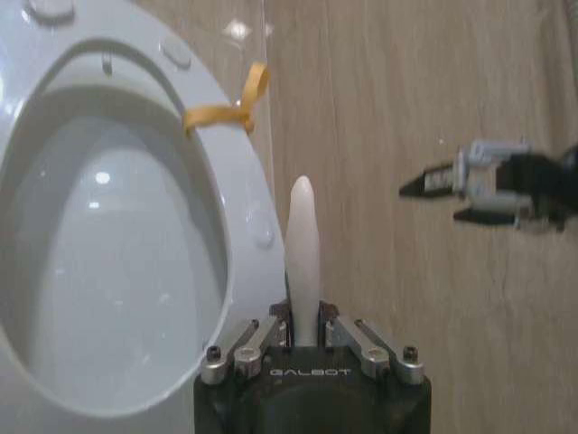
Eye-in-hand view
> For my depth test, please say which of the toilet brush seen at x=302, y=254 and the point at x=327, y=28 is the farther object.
It's the point at x=327, y=28.
